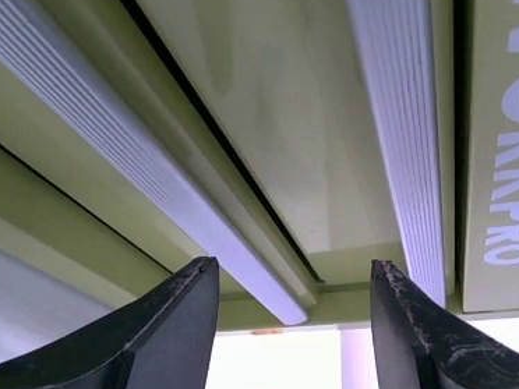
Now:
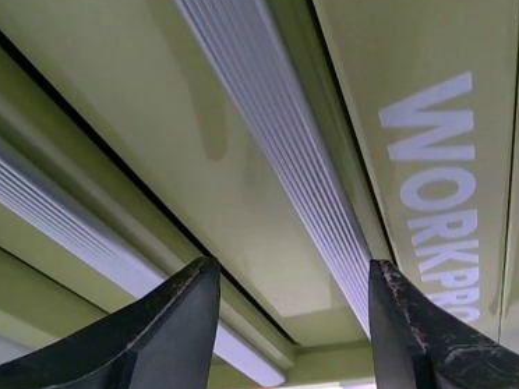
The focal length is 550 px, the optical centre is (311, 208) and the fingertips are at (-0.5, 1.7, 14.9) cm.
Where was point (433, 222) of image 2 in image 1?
out of view
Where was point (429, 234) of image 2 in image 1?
[516, 154]
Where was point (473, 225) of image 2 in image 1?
out of view
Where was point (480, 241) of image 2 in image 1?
out of view
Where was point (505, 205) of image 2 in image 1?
out of view
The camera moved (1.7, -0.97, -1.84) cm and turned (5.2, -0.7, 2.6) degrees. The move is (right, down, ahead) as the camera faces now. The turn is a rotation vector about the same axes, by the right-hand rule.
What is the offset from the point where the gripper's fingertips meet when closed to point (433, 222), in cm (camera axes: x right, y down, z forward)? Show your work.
Same point in image 1: out of view, so can't triangulate
Depth by eye ≈ 13.6 cm
Right of the camera = (x - centre x) · depth / focal length = (433 - 311) · 13.6 / 550 = 3.0 cm
Down from the camera = (y - centre y) · depth / focal length = (222 - 208) · 13.6 / 550 = 0.3 cm
Offset = (right, down, depth) - fingertips = (3.0, 0.3, 13.6) - (-0.5, 1.7, 14.9) = (3.5, -1.4, -1.3) cm
Between the fingers? no
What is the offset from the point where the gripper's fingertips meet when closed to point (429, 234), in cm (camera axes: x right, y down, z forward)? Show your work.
Same point in image 1: (516, 154)
Lens distortion: small
With the camera's turn undone = (516, 154) rotated by (-5.2, 0.7, -2.6) degrees = (521, 195)
Disparity in x = 521 - 429 = 92 px
Pixels from centre = 521 - 311 = 210 px
Depth = (focal length · move right - pixels from centre · move ahead) / disparity = (550 · 1.7 - 210 · (-1.84)) / 92 = (935 - (-386.4)) / 92 = 1321.4 / 92 = 14.4 cm
Right of the camera = (x - centre x) · depth / focal length = (429 - 311) · 14.4 / 550 = 3.1 cm
Down from the camera = (y - centre y) · depth / focal length = (234 - 208) · 14.4 / 550 = 0.7 cm
Offset = (right, down, depth) - fingertips = (3.1, 0.7, 14.4) - (-0.5, 1.7, 14.9) = (3.6, -1.0, -0.5) cm
Between the fingers? maybe
